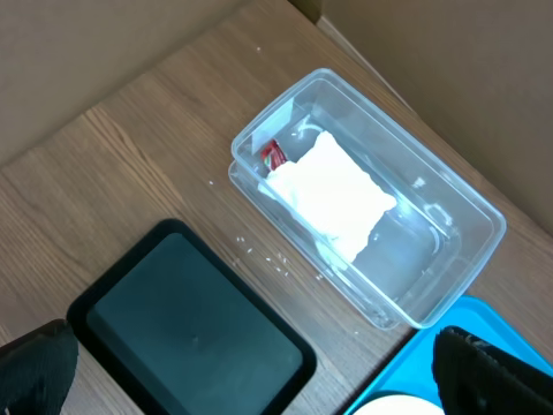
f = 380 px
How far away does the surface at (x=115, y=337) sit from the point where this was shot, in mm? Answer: around 466 mm
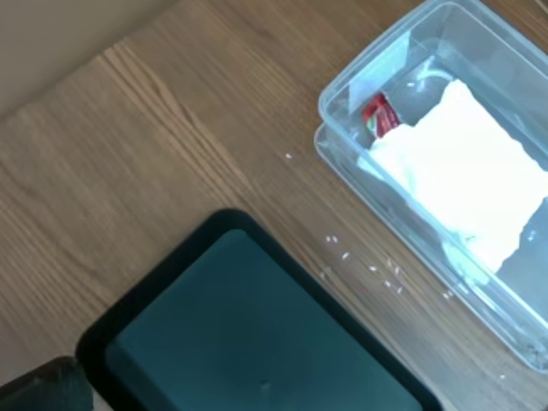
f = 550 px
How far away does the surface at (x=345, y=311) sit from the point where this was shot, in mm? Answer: around 505 mm
